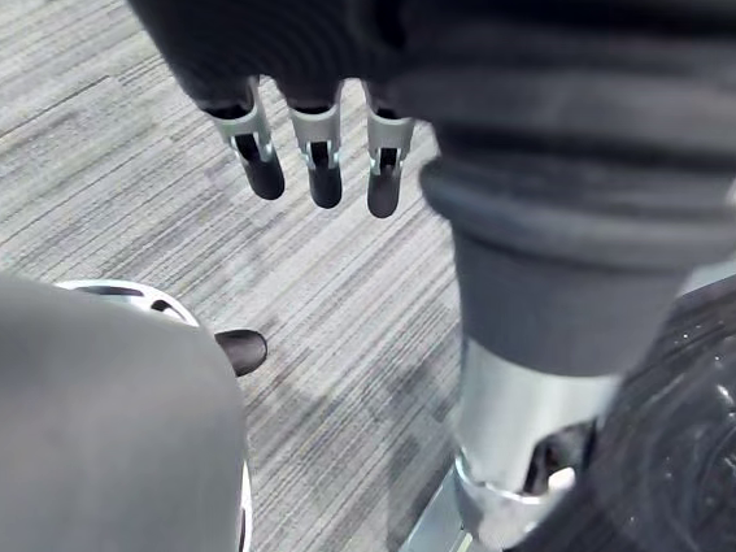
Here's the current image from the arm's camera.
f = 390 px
estimated 3D distance, the point at 425,417 to the point at 274,338: 0.261 m
distance camera to the point at 425,417: 0.596 m
the point at 274,338 vs the point at 618,196 closest: the point at 618,196
measured distance the point at 353,261 to the point at 44,222: 0.423 m
distance camera to the point at 300,444: 0.541 m
lens-to-point at 117,73 distance: 0.598 m
the point at 44,222 depth: 0.525 m
